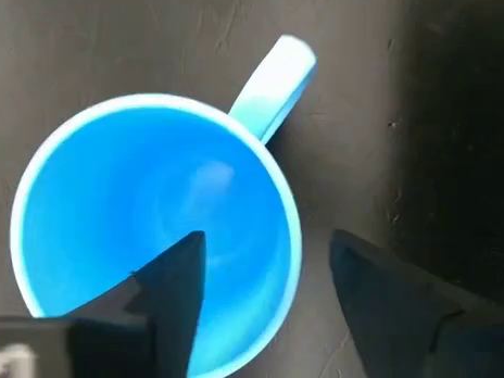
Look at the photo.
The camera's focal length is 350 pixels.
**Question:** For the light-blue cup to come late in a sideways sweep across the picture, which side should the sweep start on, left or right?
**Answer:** right

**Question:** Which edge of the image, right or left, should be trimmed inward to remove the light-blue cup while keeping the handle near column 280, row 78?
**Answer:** left

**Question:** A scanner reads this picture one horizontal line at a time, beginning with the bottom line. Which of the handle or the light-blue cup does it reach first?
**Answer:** the light-blue cup

